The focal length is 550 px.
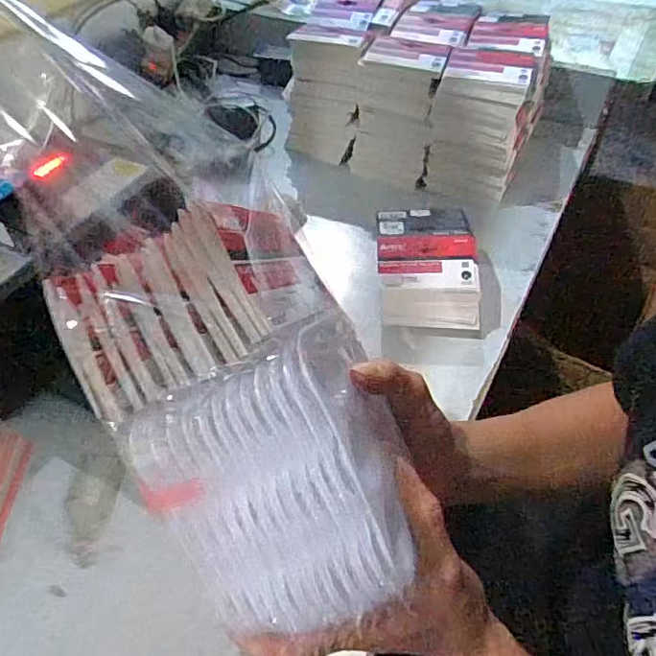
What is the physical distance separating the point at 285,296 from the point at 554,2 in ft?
3.496

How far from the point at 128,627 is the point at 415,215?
48.3cm

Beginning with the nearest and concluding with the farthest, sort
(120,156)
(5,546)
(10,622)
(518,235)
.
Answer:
(10,622), (5,546), (120,156), (518,235)

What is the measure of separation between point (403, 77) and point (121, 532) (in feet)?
1.961

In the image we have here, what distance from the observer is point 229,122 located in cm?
83.6

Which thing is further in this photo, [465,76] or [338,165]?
[338,165]

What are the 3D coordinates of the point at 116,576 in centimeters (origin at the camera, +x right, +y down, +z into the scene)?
(-16.6, 19.6, 43.3)

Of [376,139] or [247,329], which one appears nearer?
[247,329]

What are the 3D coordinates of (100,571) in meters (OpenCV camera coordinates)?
(-0.181, 0.193, 0.437)

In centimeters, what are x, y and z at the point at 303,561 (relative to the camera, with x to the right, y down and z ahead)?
(-1.1, 10.2, 24.2)

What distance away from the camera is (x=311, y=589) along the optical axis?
0.800ft

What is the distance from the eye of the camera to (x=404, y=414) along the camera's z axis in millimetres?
302

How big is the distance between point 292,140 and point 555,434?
611 mm

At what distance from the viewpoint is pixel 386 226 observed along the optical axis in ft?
2.003

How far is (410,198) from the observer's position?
2.491 feet

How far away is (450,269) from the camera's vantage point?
0.573 metres

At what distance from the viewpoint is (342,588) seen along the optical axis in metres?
0.241

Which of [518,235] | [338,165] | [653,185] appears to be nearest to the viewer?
[518,235]

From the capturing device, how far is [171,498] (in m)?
0.250

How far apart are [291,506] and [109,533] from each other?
0.286 m

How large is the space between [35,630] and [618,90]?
0.962m

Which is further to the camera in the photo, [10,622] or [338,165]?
[338,165]

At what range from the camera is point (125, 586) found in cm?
42.9
